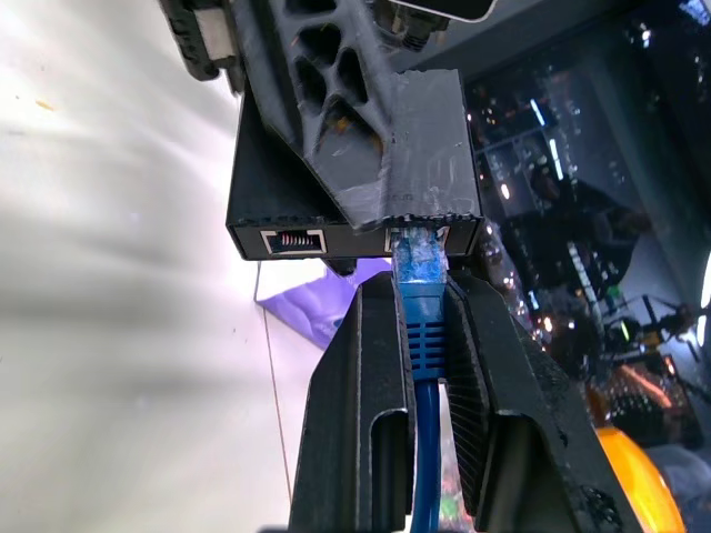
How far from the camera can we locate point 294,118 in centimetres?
8.2

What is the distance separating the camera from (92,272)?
210mm

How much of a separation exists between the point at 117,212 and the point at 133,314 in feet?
0.197

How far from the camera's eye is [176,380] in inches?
9.06

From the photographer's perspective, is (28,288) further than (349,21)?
Yes

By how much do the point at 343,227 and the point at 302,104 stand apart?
2.6 centimetres

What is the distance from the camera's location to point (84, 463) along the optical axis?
0.571 ft

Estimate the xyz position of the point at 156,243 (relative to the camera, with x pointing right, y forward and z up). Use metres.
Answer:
(-0.114, 0.257, 0.013)

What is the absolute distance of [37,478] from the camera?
157 millimetres

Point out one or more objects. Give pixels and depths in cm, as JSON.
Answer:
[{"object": "small black box", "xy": [434, 150], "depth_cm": 9.8}]

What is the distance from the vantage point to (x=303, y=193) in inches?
3.70

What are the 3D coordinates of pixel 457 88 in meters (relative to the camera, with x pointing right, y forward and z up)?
(0.027, 0.108, 0.044)

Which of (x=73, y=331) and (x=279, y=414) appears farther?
(x=279, y=414)

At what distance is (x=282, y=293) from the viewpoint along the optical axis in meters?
0.296

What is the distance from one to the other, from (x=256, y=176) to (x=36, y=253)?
0.151 meters

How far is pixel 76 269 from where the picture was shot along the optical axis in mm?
203

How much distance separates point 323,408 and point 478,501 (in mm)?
28

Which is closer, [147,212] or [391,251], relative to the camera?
[391,251]
